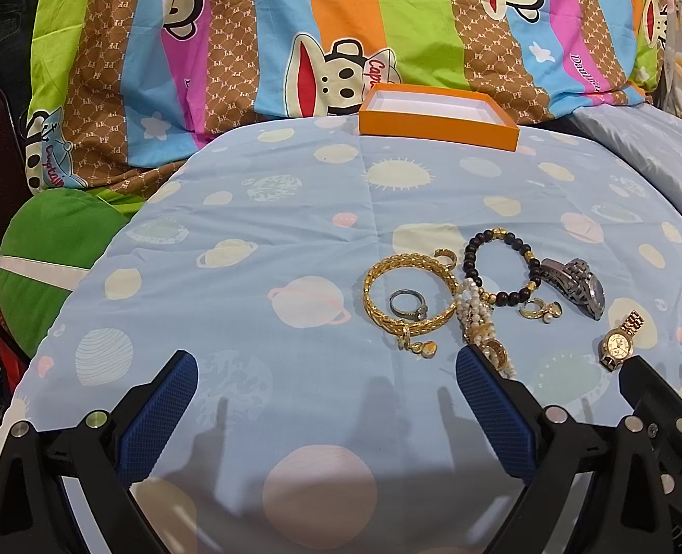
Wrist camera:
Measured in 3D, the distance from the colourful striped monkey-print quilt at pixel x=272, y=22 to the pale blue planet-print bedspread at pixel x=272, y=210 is 44.0 cm.
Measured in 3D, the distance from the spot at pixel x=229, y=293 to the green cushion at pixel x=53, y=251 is 36.9 cm.
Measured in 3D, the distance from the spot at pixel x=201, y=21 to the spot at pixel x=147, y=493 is 75.9 cm.
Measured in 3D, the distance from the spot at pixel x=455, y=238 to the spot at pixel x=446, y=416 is 13.1 cm.
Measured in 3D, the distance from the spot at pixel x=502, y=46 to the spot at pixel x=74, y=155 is 81.6 cm.
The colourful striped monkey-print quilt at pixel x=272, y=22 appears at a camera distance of 43.4 cm.
